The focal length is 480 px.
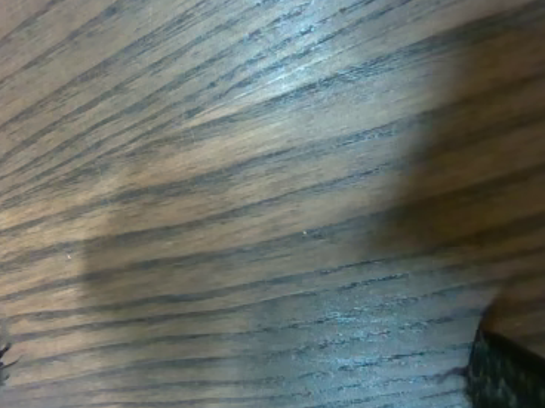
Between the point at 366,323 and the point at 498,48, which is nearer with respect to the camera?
the point at 498,48

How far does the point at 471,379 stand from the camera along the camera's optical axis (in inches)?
4.00

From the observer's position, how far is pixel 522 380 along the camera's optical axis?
85 millimetres

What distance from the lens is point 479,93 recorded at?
0.084m

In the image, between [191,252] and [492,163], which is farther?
[191,252]

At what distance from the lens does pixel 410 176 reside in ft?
0.301

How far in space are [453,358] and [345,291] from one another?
2.5 cm

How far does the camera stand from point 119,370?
13.0cm

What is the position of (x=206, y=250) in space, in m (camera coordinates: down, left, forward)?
(0.010, 0.015, 0.109)

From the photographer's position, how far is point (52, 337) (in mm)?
133

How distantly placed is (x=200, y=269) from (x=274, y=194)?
0.088ft

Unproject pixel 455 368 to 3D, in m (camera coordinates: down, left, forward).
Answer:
(0.034, -0.037, 0.103)

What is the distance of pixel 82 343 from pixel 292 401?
59 millimetres

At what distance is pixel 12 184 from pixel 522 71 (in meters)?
0.115

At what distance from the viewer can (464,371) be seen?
0.337 feet

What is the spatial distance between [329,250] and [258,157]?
2.4cm

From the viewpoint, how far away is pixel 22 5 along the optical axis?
10.0 cm

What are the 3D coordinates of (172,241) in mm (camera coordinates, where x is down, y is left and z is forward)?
(9, 23, 111)

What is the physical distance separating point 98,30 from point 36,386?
0.108 metres

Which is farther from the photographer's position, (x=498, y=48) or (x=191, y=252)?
(x=191, y=252)

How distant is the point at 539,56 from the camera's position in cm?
8.0
